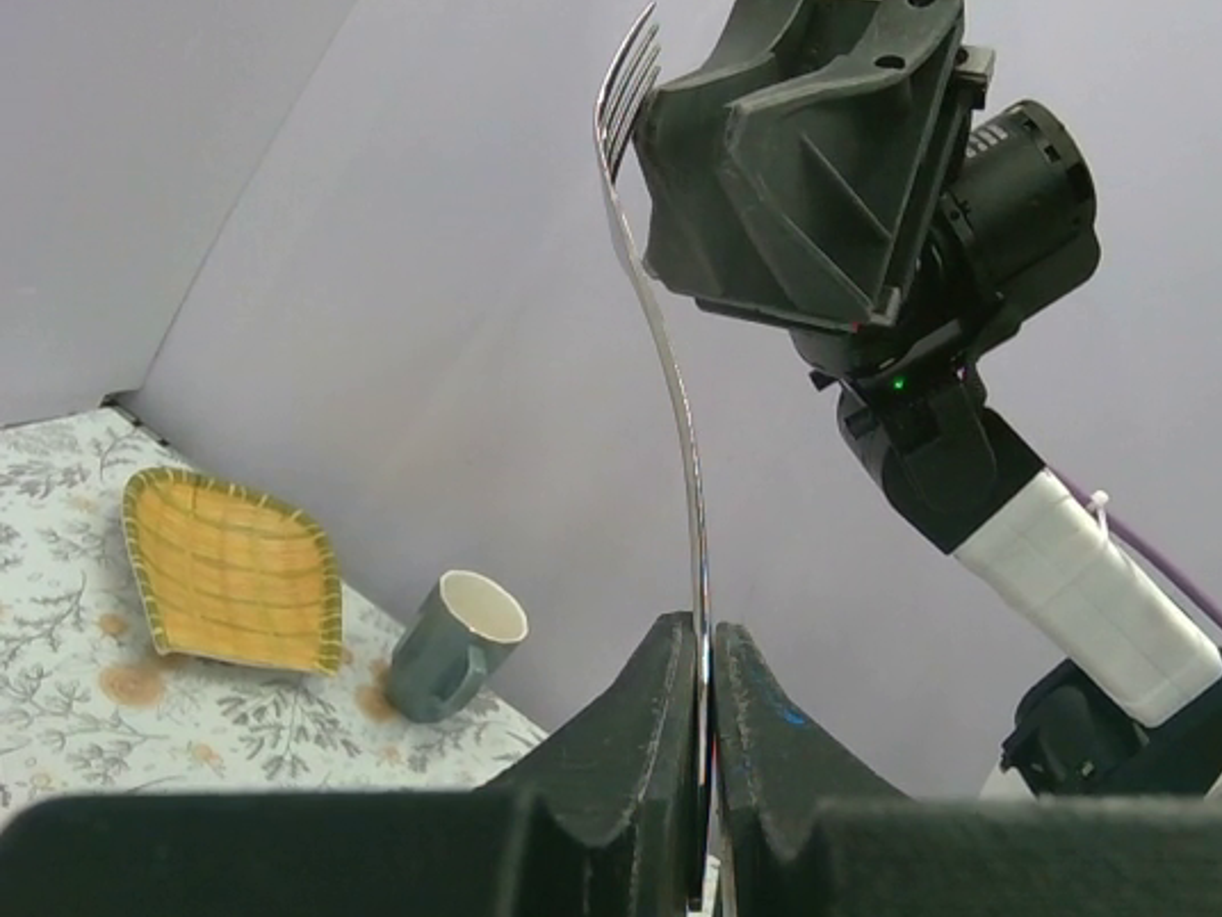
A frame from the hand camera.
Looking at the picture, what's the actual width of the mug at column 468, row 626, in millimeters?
It's about 72 millimeters across.

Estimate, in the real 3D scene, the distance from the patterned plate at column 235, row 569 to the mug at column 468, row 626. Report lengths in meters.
Roughly 0.211 meters.

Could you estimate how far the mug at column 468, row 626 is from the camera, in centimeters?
I'd estimate 68.7 centimeters.

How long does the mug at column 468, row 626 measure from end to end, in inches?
Looks like 5.1 inches.

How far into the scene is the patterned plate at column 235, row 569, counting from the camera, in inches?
I'd say 28.7 inches.

